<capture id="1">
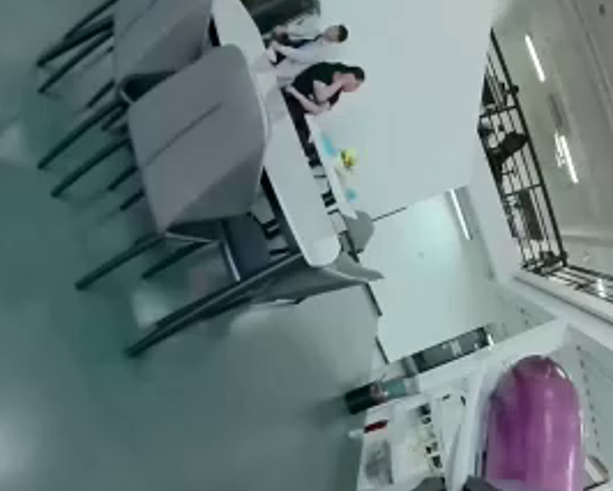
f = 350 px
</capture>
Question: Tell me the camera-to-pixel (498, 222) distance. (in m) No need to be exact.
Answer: 5.0

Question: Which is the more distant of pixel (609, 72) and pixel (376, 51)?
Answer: pixel (609, 72)

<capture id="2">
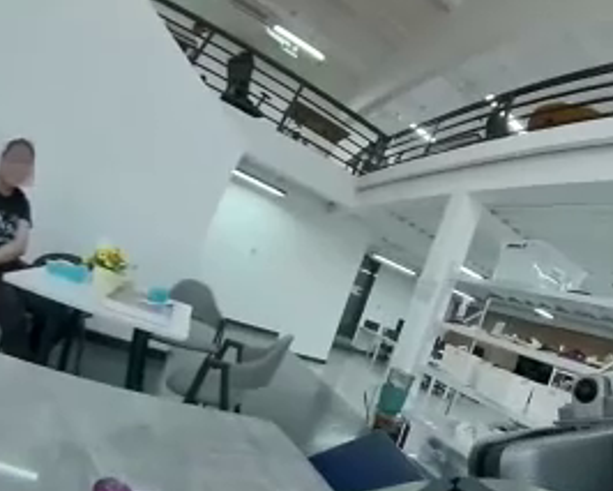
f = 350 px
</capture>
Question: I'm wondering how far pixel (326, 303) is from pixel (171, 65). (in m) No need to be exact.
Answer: 4.5

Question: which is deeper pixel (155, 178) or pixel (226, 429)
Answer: pixel (155, 178)

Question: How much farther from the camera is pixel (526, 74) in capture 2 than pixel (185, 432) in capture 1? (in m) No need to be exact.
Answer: 3.8

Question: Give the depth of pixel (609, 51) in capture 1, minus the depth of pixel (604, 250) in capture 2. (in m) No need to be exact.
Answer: 1.8

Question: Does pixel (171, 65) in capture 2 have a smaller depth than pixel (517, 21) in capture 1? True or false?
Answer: true

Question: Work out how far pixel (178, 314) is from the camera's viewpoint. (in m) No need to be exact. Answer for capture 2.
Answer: 1.7

